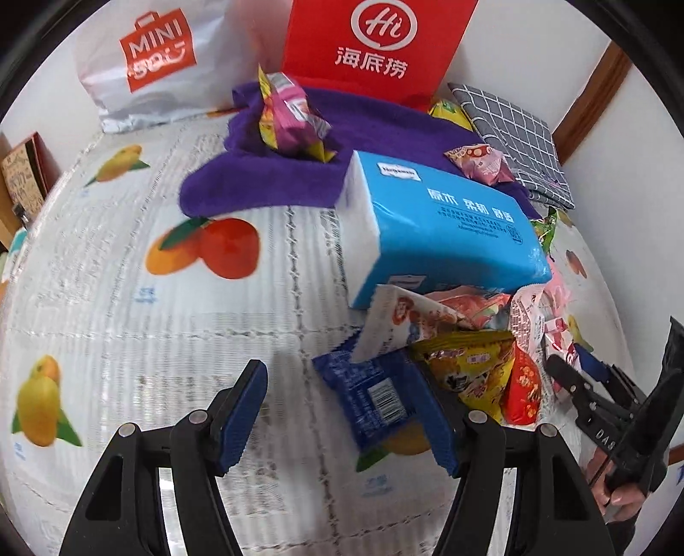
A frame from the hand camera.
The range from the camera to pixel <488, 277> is 0.143 metres.
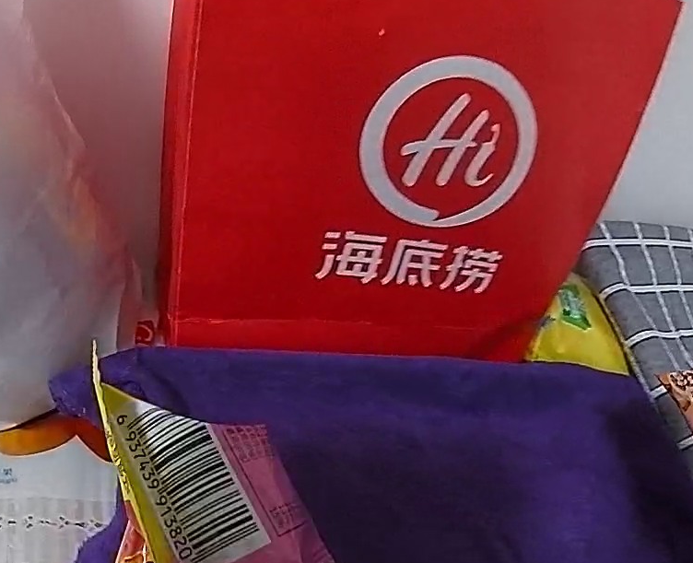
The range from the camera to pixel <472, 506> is 0.271 metres.
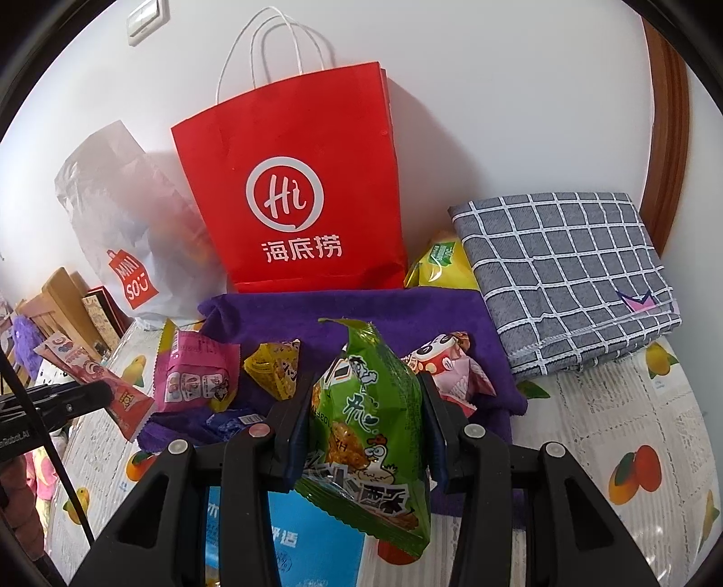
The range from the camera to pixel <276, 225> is 0.280 metres.
